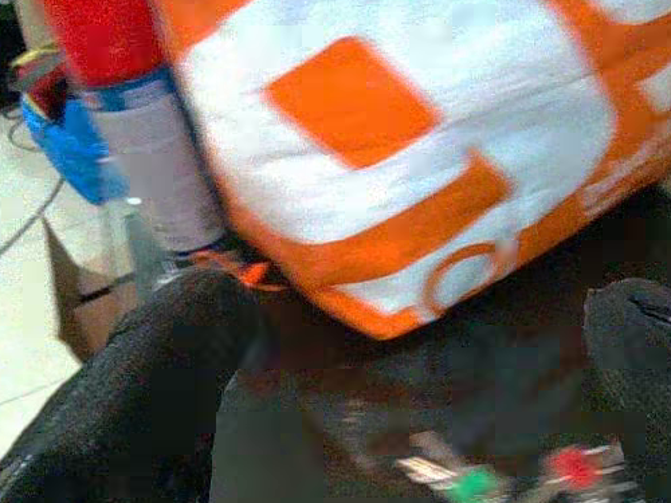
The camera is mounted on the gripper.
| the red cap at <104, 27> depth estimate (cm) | 29.7 |
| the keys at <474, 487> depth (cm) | 24.9 |
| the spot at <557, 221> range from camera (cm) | 30.4 |
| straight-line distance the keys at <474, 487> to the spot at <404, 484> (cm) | 3.3 |
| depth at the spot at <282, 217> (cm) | 27.2 |
